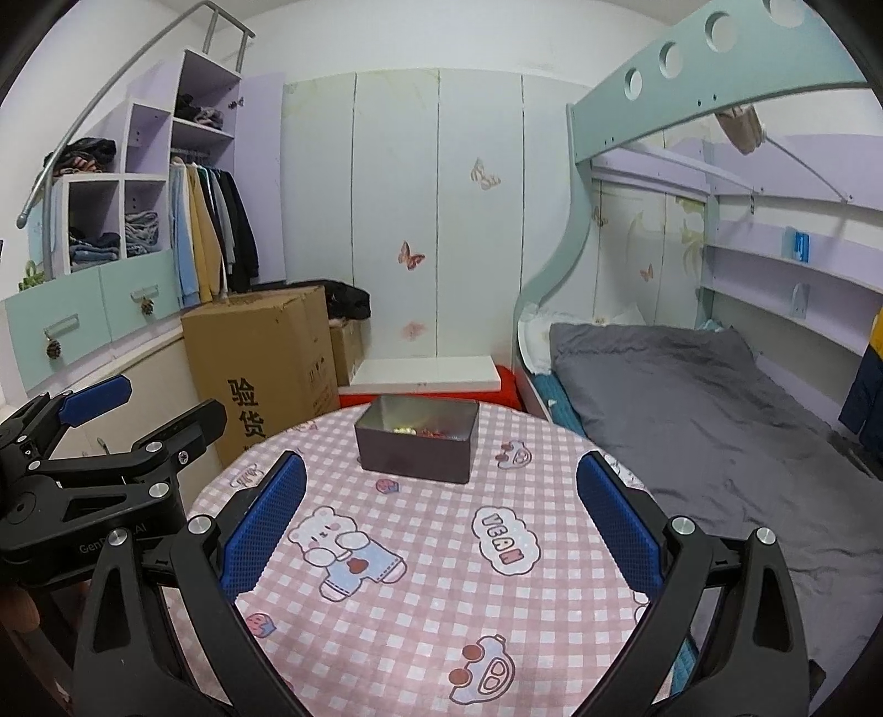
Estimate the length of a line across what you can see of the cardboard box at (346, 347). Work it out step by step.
Real size ≈ 26.6 cm
Edge pixels: (344, 319), (350, 382)
Size in the image = √((350 - 344)² + (382 - 319)²) = 63 px
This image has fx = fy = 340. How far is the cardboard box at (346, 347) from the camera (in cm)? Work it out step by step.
Distance = focal length · real size / size in the image = 340 · 26.6 / 63 = 143.6 cm
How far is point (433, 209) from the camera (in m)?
1.437
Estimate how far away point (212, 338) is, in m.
0.896
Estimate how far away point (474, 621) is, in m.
0.220
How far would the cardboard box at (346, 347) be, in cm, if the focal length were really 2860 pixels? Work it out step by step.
Distance = focal length · real size / size in the image = 2860 · 26.6 / 63 = 1207.6 cm
